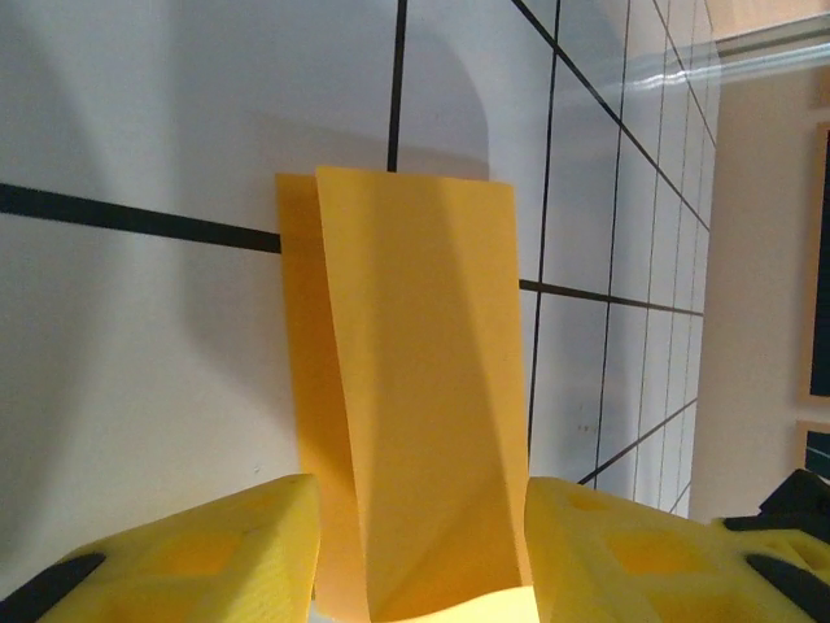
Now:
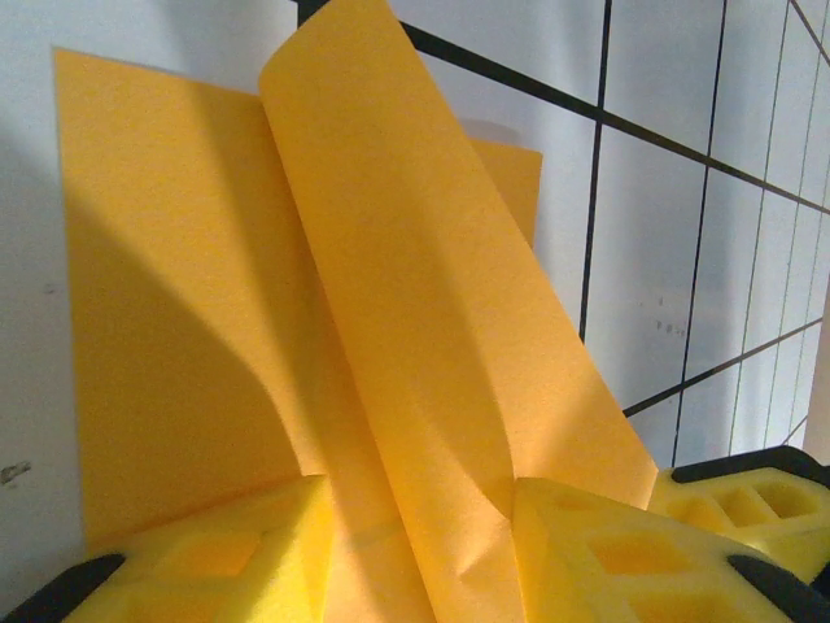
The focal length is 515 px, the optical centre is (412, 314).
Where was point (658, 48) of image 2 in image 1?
[575, 227]
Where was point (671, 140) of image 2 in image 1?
[584, 286]
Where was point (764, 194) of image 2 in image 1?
[648, 312]
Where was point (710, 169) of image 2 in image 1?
[610, 304]
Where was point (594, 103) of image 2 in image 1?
[537, 279]
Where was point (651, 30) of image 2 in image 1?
[571, 216]
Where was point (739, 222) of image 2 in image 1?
[632, 334]
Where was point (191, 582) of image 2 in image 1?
on the gripper
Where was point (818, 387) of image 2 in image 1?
[698, 456]
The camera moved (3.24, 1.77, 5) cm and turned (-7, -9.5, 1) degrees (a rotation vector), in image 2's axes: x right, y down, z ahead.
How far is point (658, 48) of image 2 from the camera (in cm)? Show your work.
Match in image 1: (575, 227)
Lens distortion: small
Corrected for the turn = (575, 227) rotated by (7, 9.5, -1) degrees = (680, 148)
Parallax in y = 148 − 48 = 100 px
Pixels from centre = 148 − 314 = -166 px
Depth = (focal length × move down − pixels from centre × move ahead) / parallax = (515 × 1.77 − (-166) × 5) / 100 = (911.55 − (-830)) / 100 = 1741.55 / 100 = 17.4 cm
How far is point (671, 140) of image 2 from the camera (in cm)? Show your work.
Match in image 1: (584, 286)
Lens distortion: small
Corrected for the turn = (584, 286) rotated by (7, 9.5, -1) degrees = (688, 213)
Parallax in y = 213 − 140 = 73 px
Pixels from centre = 213 − 314 = -101 px
Depth = (focal length × move down − pixels from centre × move ahead) / parallax = (515 × 1.77 − (-101) × 5) / 73 = (911.55 − (-505)) / 73 = 1416.55 / 73 = 19.4 cm
